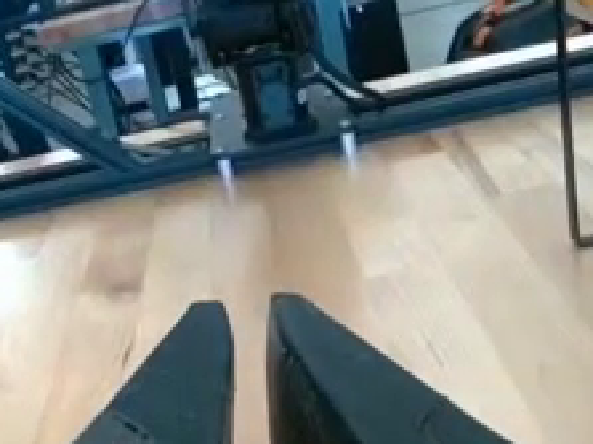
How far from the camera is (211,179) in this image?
2.435 ft

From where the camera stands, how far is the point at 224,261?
0.585 m

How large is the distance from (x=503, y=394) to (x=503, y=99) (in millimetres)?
411

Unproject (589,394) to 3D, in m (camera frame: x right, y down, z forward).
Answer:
(0.123, 0.074, 0.398)

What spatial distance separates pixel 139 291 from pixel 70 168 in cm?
25.7

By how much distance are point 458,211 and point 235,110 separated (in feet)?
0.896

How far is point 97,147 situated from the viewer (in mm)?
746

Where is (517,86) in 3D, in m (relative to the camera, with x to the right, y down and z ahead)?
(0.183, -0.116, 0.773)

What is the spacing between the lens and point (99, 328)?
1.740ft

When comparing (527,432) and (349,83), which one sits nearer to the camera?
(527,432)

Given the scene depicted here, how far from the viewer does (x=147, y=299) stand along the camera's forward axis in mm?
554

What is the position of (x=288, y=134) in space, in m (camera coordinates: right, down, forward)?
(-0.010, -0.076, 0.755)

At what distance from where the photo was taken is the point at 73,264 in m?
0.632

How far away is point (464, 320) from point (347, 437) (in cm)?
40.6

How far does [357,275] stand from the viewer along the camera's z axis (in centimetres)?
53.6

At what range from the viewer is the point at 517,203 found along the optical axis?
58.9 centimetres

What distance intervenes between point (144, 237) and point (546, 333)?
1.029ft

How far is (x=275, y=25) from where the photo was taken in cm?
71.8

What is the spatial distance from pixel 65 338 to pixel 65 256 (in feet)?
0.442
